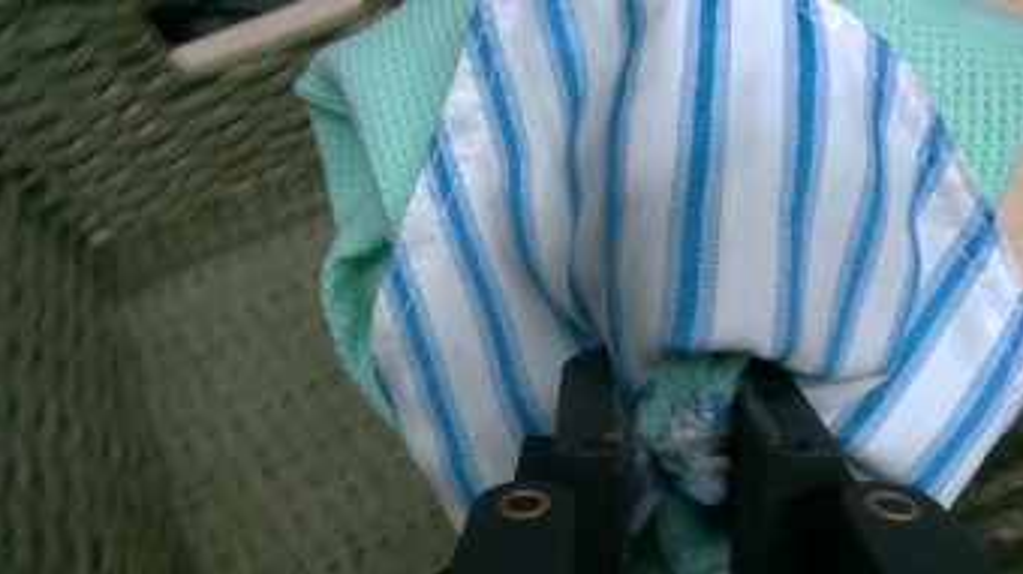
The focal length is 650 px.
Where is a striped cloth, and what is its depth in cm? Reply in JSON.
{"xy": [696, 193], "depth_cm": 8.2}
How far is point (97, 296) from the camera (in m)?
0.289
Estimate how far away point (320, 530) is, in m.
0.253
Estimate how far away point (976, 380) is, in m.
0.093
